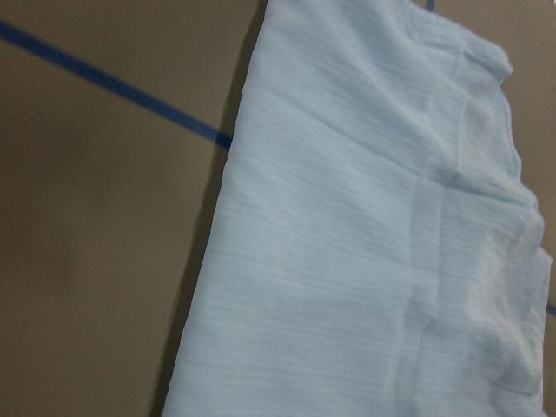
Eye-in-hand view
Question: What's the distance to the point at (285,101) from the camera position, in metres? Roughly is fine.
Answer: It's 0.26 metres away.

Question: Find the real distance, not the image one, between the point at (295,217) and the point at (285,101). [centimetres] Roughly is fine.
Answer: Straight line: 8 centimetres.

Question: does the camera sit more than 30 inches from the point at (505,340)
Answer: No

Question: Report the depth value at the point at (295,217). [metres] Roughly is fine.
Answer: Maybe 0.26 metres.

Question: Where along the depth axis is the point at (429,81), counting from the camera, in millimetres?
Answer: The depth is 327 millimetres.

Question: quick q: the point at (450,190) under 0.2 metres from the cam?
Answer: No

